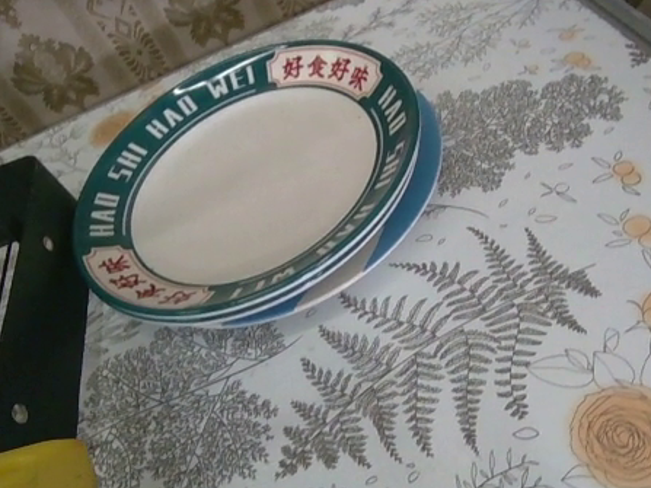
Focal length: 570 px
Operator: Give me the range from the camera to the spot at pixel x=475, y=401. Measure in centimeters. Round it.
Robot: 23 cm
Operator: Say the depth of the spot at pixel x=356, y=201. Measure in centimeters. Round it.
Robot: 28 cm
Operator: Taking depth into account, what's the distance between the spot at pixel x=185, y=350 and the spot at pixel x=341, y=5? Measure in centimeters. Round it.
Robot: 31 cm
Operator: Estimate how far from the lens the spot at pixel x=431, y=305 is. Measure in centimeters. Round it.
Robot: 26 cm
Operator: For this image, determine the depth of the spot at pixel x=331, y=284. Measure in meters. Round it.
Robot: 0.27 m
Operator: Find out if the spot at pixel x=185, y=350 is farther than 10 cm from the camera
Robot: yes
